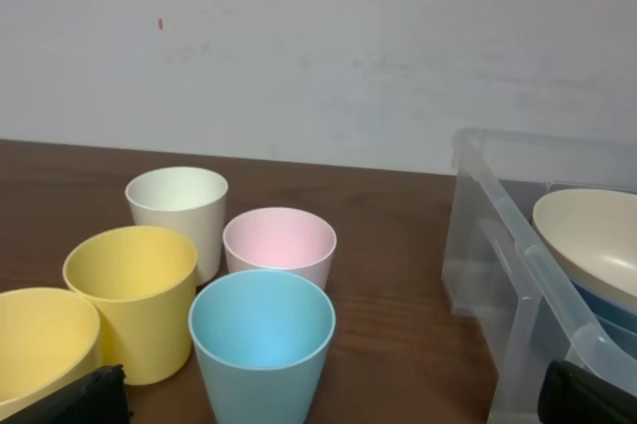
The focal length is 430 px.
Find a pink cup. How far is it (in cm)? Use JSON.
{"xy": [276, 238], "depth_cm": 33.4}
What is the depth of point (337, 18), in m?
0.516
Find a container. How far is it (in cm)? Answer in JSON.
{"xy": [543, 171], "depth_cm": 37.7}
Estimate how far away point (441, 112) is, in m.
0.570
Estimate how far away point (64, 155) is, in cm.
57.4
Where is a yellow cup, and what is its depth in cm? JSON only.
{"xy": [128, 267], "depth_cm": 29.6}
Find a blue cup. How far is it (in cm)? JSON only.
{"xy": [261, 312], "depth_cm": 27.2}
